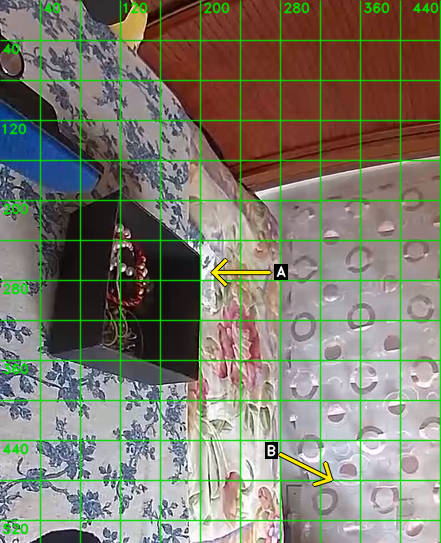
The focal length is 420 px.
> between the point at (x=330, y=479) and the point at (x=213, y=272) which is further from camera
the point at (x=330, y=479)
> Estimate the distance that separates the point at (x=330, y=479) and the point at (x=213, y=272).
about 1.40 meters
